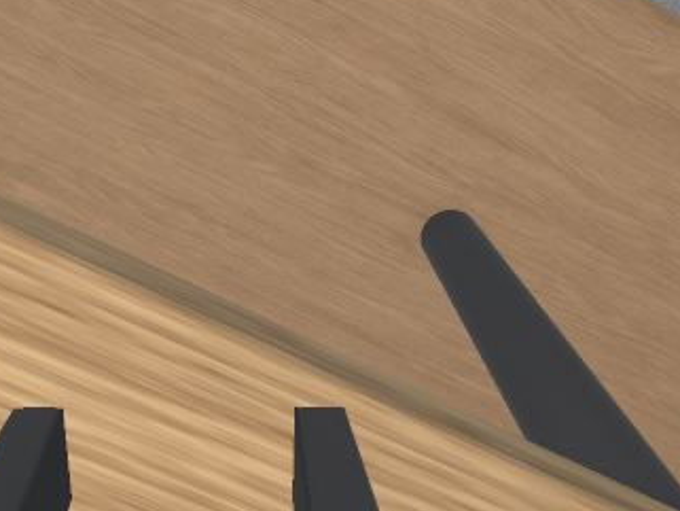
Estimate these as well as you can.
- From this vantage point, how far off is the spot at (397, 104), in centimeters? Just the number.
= 115.1
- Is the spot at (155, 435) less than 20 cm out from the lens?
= no
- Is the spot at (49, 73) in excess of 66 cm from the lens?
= yes
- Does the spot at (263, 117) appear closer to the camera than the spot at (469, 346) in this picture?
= yes
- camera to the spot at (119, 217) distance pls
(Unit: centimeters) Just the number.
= 117.1
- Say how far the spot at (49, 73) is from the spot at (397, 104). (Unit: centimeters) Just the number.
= 51.2
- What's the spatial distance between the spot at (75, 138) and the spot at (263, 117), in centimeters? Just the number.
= 28.6
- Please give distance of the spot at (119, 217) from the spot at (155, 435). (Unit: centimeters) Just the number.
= 86.9
